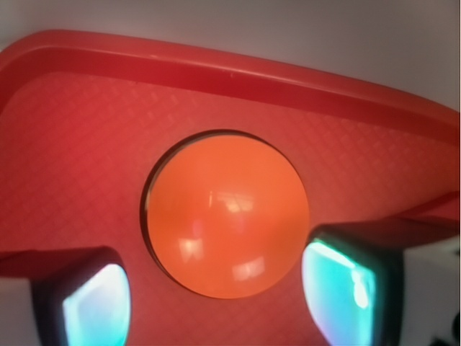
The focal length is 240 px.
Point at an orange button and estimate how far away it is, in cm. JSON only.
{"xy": [227, 208], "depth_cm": 10.1}
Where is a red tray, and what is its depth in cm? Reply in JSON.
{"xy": [95, 104], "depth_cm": 12.9}
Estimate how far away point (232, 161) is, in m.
0.103
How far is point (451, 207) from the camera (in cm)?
13.5
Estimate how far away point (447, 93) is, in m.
0.152
